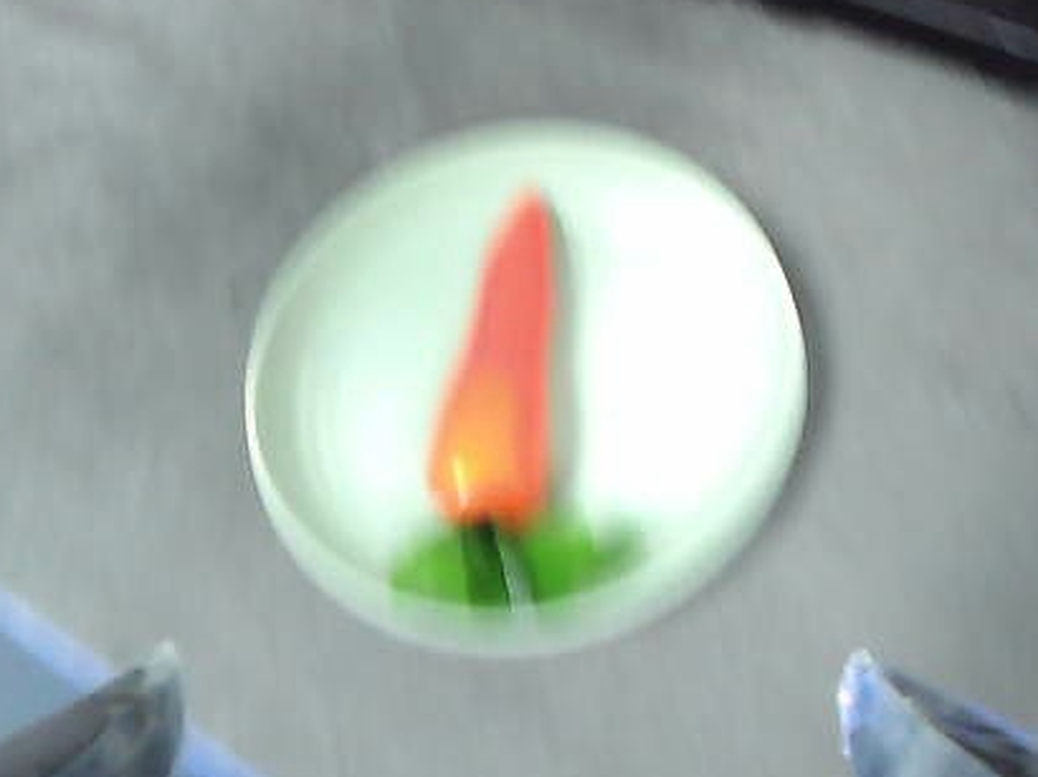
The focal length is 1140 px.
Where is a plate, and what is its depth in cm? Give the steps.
Pixel: (702, 370)
Endpoints: (248, 445), (802, 334)
Size in pixels = √((802 - 248)² + (445 - 334)²) = 565 px
True size ≈ 19.8 cm
Depth = focal length · true size / size in pixels = 1140 · 19.8 / 565 = 40.0 cm
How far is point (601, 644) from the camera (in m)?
0.38
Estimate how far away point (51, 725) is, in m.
0.11
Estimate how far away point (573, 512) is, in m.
0.40
